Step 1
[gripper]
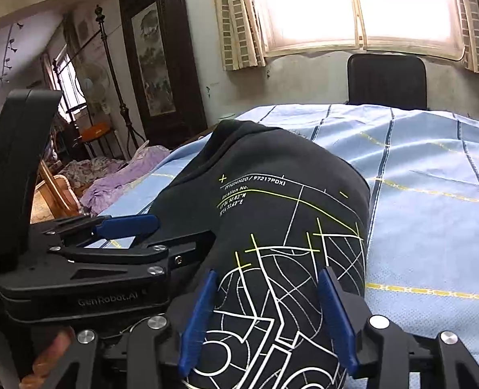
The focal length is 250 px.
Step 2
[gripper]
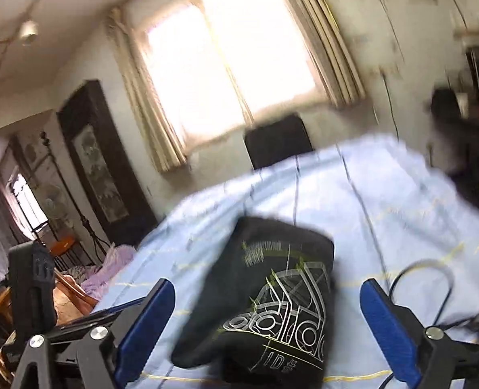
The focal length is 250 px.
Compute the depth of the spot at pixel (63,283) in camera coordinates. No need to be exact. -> 860 mm.
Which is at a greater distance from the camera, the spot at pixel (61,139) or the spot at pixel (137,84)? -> The spot at pixel (61,139).
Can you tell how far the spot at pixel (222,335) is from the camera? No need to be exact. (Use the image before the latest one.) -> 87 mm.
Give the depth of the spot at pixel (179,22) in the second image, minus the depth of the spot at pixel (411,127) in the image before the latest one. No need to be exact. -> 1166 mm.
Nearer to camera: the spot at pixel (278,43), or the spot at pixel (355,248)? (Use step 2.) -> The spot at pixel (355,248).
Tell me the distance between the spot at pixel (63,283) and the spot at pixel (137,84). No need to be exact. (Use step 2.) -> 1426 mm.
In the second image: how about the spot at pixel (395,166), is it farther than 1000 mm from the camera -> No.
